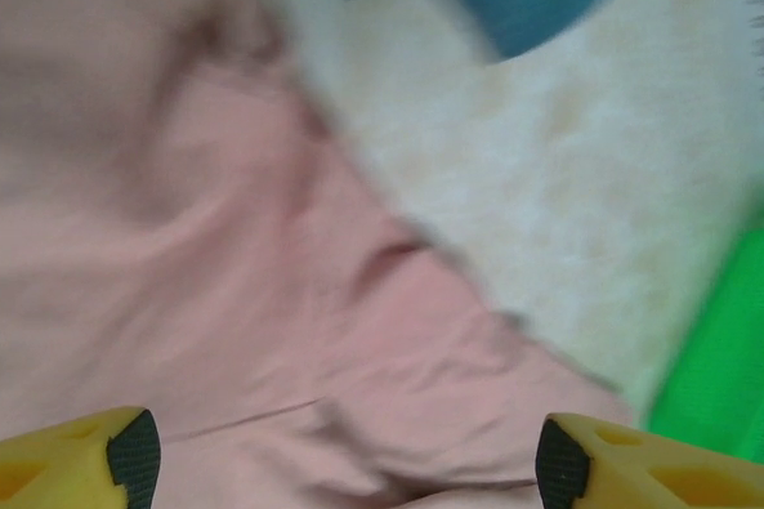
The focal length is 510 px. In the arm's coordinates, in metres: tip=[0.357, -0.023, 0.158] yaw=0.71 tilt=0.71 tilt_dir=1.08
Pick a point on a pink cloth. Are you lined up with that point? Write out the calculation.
Pink cloth: at (164, 240)
Going straight down, the gripper lands at: (125, 275)
Gap right in the image ≈ 0.016 m
Gap up in the image ≈ 0.013 m
Image right, in the arm's axes = (cos(yaw), sin(yaw)) = (cos(0.71), sin(0.71)) = (0.758, 0.652)
Image up, in the arm's axes = (-sin(yaw), cos(yaw)) = (-0.652, 0.758)
Move = gap right × image right + gap up × image up = 0.016 × (0.758, 0.652) + 0.013 × (-0.652, 0.758) = (0.004, 0.020) m
Target = tip + move = (0.357, -0.023) + (0.004, 0.020) = (0.361, -0.003) m
Distance to move = √(0.004² + 0.020²) = 0.02040 m
Lined up (within 0.02 m)? 0.02040 ≥ 0.02, so no
